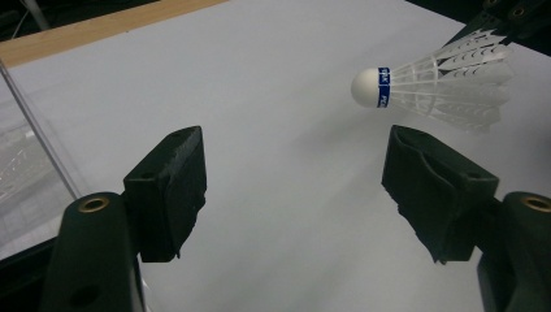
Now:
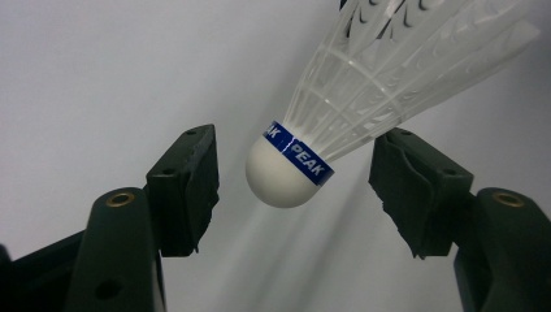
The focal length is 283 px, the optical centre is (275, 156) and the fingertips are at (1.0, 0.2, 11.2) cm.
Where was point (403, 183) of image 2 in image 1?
[422, 186]
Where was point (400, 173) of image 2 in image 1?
[419, 176]
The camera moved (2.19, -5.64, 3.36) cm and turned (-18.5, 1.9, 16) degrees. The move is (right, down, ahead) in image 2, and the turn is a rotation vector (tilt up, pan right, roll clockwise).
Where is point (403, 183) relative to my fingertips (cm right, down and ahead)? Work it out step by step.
Same point in image 1: (422, 186)
Lens distortion: small
Corrected for the turn = (422, 186) rotated by (18.5, -1.9, -16) degrees = (406, 53)
Parallax in y = 53 - 183 = -130 px
Pixels from centre = 53 - 156 = -103 px
Depth = (focal length * move down - pixels from centre * move ahead) / parallax = (283 * (-5.64) - (-103) * 3.36) / (-130) = (-1596.12 - (-346.08)) / (-130) = -1250.04 / (-130) = 9.6 cm
Right of the camera = (x - centre x) * depth / focal length = (403 - 275) * 9.6 / 283 = 4.3 cm
Down from the camera = (y - centre y) * depth / focal length = (183 - 156) * 9.6 / 283 = 0.9 cm
From the fingertips = (right, down, depth) - fingertips = (4.3, 0.9, 9.6) - (1.0, 0.2, 11.2) = (3.3, 0.7, -1.6) cm
Would closing now pinch that exact spot? maybe
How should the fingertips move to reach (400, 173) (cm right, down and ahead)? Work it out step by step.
Same point in image 1: (419, 176)
Lens distortion: small
Corrected for the turn = (419, 176) rotated by (18.5, -1.9, -16) degrees = (402, 43)
Parallax in y = 43 - 173 = -130 px
Pixels from centre = 43 - 156 = -113 px
Depth = (focal length * move down - pixels from centre * move ahead) / parallax = (283 * (-5.64) - (-113) * 3.36) / (-130) = (-1596.12 - (-379.68)) / (-130) = -1216.44 / (-130) = 9.4 cm
Right of the camera = (x - centre x) * depth / focal length = (400 - 275) * 9.4 / 283 = 4.2 cm
Down from the camera = (y - centre y) * depth / focal length = (173 - 156) * 9.4 / 283 = 0.6 cm
From the fingertips = (right, down, depth) - fingertips = (4.2, 0.6, 9.4) - (1.0, 0.2, 11.2) = (3.2, 0.4, -1.8) cm
Would closing now pinch that exact spot? maybe
